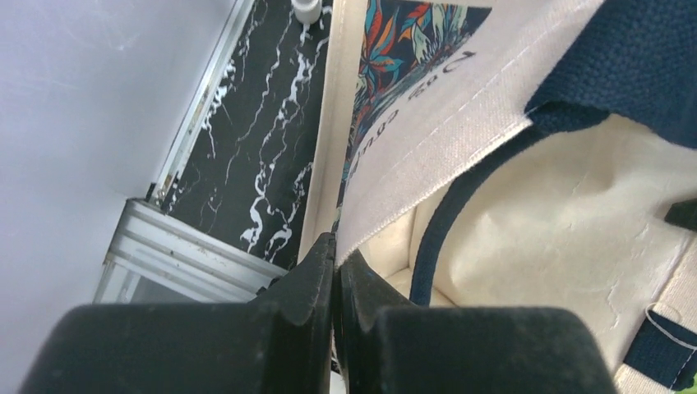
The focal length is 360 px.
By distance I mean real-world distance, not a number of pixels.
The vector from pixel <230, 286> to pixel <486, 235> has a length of 363 mm.
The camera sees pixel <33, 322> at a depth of 395 mm.
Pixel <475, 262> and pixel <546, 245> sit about 45 mm from each other.
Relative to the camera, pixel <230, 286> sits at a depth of 484 mm.
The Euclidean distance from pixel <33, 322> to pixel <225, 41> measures 411 mm.
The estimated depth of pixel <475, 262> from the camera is 241 mm.
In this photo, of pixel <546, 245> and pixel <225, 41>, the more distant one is pixel <225, 41>.
